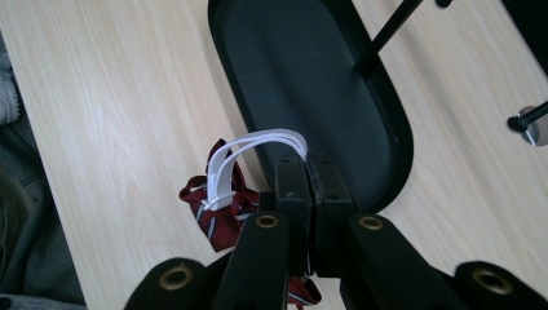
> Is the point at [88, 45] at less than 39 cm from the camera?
yep
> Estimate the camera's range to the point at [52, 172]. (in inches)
11 in
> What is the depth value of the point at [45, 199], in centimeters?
36 cm
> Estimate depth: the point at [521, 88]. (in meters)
0.34 m
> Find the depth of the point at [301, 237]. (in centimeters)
8 cm
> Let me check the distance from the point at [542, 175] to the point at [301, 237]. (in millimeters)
390 mm
